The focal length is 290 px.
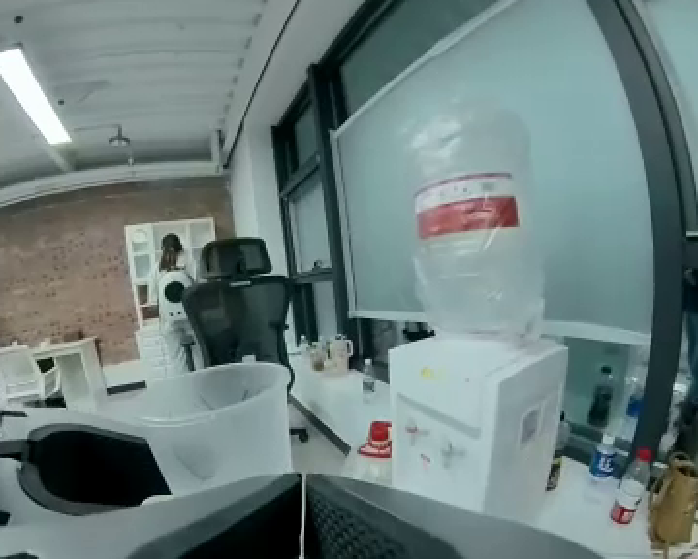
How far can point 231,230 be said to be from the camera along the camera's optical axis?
334.1cm

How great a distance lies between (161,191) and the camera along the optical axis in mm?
2962

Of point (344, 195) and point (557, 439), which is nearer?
point (557, 439)

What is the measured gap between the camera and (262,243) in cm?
132.5

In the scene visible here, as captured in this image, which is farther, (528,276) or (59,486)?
(528,276)

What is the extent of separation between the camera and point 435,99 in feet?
4.08

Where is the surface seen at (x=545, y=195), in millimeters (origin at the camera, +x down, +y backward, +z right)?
(-293, -898, 644)

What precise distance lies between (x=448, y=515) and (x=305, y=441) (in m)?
1.86

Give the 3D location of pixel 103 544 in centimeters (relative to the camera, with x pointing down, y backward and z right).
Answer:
(5.9, -3.6, -5.6)

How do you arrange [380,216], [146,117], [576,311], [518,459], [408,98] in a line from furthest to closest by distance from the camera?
[146,117], [380,216], [408,98], [576,311], [518,459]

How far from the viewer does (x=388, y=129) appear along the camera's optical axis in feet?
5.02

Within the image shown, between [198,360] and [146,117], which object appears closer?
[198,360]

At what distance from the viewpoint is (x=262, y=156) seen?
2.63m

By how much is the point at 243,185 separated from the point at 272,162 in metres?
0.41

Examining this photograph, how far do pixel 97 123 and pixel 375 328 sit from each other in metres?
3.07

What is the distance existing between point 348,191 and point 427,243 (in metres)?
1.42

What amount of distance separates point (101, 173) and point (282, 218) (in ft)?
6.62

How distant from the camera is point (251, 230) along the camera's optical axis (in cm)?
271.6

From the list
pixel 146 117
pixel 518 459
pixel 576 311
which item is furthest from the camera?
pixel 146 117

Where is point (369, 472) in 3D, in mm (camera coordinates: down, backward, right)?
(599, -799, 77)

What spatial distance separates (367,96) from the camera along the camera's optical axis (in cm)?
173.3

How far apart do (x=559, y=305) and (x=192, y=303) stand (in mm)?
1416

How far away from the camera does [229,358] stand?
1312 mm
